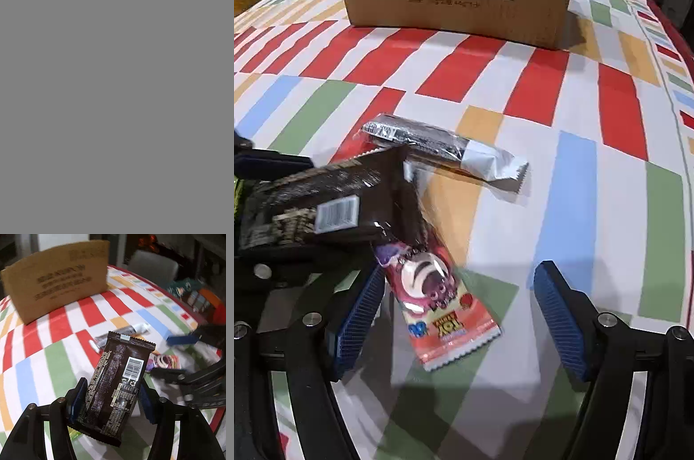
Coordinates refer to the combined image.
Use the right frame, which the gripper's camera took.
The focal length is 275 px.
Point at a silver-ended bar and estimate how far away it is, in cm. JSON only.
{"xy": [442, 150], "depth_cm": 15.4}
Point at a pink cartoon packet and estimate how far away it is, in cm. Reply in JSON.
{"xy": [437, 292], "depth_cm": 11.8}
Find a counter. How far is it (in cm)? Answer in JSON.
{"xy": [566, 195], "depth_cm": 15.5}
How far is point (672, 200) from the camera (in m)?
0.151
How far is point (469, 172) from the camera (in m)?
0.155
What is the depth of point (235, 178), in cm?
14.6
